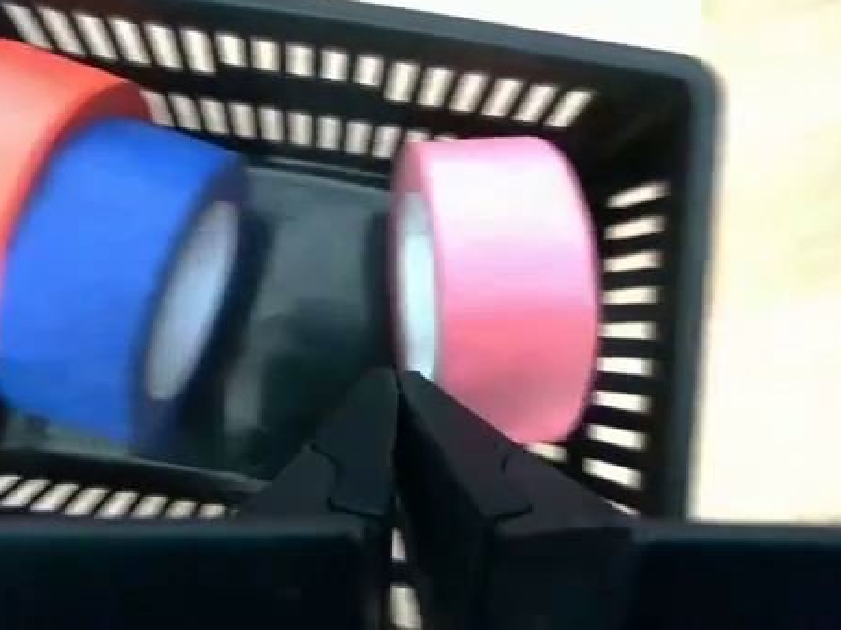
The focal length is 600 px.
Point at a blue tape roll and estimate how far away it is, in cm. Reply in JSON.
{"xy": [117, 270], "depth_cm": 9.6}
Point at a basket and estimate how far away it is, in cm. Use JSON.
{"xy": [305, 78], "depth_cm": 12.2}
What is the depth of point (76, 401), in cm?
10.1
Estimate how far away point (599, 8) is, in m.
0.166
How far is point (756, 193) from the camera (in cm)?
16.3
